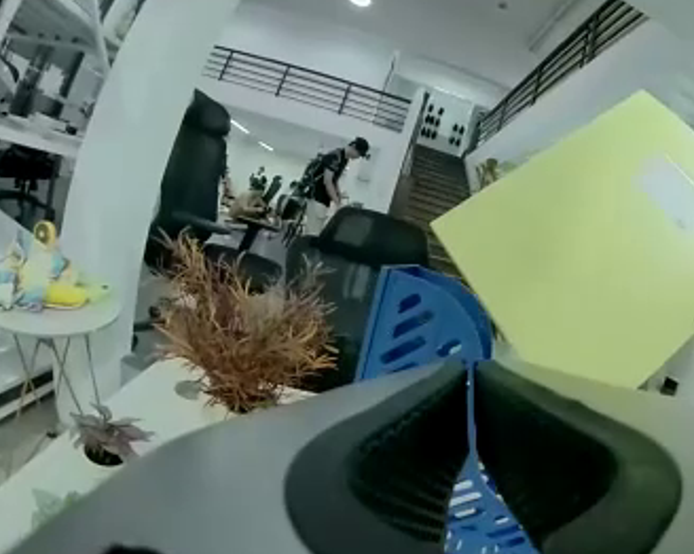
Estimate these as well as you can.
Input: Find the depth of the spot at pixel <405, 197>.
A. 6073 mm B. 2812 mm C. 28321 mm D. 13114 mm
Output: B.
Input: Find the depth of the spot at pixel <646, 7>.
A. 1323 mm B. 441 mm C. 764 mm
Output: C.
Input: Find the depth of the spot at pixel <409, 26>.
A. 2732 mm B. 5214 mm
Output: B.
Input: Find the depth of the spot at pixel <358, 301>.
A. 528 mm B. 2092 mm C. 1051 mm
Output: C.
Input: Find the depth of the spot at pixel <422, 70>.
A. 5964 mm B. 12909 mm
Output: A.
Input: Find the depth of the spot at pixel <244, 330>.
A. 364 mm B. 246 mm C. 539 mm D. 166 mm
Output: A.
